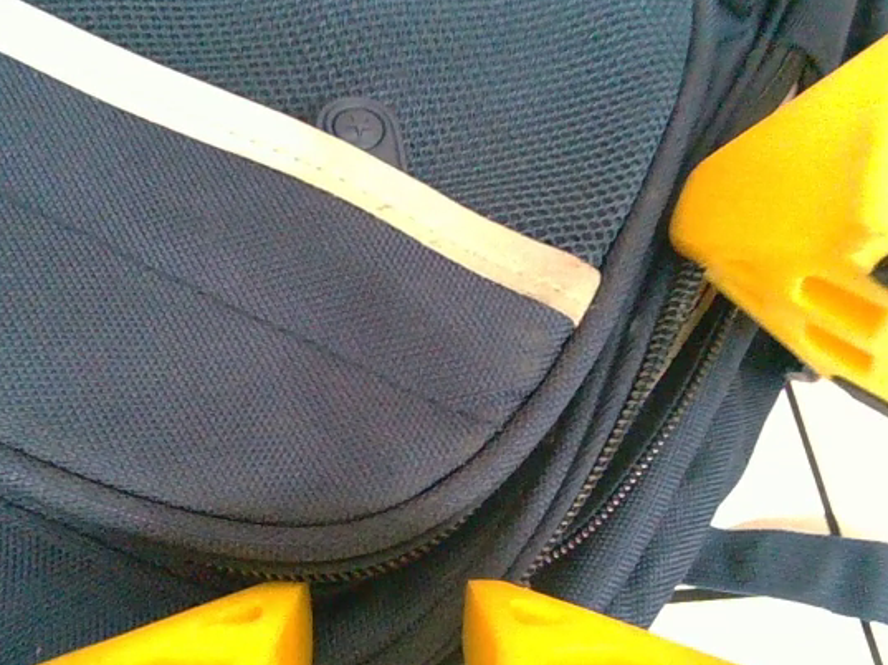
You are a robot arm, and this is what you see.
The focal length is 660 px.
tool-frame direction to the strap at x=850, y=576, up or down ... down
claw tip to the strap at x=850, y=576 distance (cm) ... 17.9
